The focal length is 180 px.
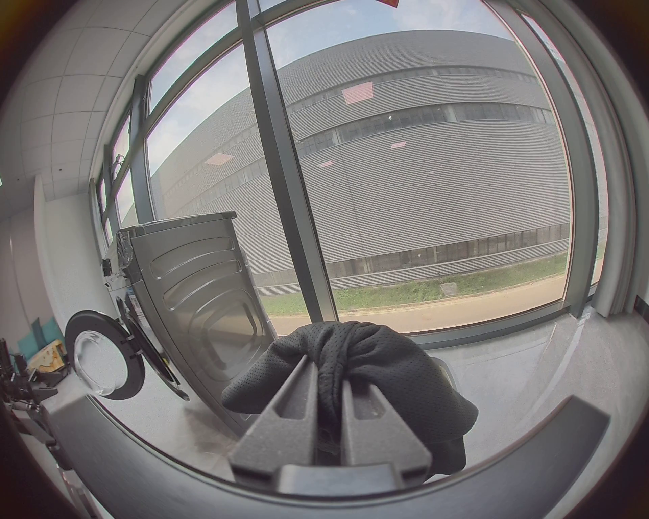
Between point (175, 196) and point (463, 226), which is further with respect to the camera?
point (175, 196)

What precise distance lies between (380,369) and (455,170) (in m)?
0.80

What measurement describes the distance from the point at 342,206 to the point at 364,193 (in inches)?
4.22

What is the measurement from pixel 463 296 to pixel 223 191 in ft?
4.51

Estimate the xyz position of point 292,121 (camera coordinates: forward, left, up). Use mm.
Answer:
(634, 141, 597)

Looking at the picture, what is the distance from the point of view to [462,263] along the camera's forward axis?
25.50 inches

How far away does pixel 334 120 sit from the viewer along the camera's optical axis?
59.7 centimetres

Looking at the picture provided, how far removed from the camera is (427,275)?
0.71m

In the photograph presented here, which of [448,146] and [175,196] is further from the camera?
[175,196]

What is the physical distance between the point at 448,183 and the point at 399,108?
0.35 metres

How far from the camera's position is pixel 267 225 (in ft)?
2.80

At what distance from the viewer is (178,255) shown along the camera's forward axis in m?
0.38

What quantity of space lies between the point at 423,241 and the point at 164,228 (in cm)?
88.3

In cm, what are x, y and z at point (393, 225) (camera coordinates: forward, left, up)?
(68.8, -28.2, 13.9)

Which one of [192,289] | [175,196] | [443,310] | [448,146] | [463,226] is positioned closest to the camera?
[192,289]

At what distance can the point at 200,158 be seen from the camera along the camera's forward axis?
0.86m

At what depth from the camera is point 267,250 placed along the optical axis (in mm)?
892

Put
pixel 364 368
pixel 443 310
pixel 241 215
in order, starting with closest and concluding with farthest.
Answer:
pixel 364 368 → pixel 443 310 → pixel 241 215

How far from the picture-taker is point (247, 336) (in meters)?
0.57

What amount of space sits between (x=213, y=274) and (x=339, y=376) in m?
0.55

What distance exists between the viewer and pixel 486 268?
2.035 ft

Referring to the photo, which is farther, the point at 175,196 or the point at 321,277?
the point at 175,196

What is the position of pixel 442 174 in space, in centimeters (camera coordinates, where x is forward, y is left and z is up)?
(57.1, -46.3, 33.5)
